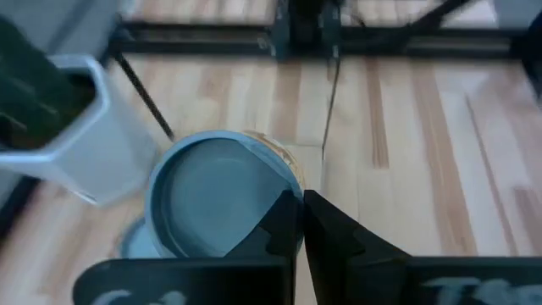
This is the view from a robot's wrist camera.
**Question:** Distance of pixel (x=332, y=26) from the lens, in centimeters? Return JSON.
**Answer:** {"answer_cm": 48.8}

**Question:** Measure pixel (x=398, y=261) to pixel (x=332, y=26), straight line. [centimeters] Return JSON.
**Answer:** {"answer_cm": 52.0}

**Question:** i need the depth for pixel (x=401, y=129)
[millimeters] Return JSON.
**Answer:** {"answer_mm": 409}

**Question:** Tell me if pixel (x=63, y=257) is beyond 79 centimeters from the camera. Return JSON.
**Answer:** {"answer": false}

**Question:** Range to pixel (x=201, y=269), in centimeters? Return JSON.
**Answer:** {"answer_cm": 3.5}

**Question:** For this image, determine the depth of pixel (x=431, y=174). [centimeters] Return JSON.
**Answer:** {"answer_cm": 36.9}

